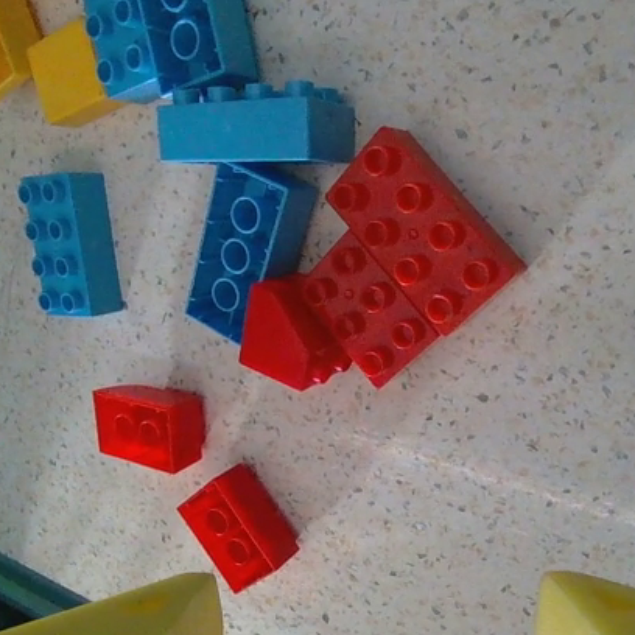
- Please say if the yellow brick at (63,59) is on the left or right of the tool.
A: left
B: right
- A: left
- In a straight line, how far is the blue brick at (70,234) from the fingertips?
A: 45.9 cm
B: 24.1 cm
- B: 24.1 cm
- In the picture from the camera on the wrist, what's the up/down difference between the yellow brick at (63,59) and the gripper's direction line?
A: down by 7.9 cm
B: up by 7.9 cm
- B: up by 7.9 cm
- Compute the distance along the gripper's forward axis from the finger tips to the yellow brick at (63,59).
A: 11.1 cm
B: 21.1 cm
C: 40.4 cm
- B: 21.1 cm
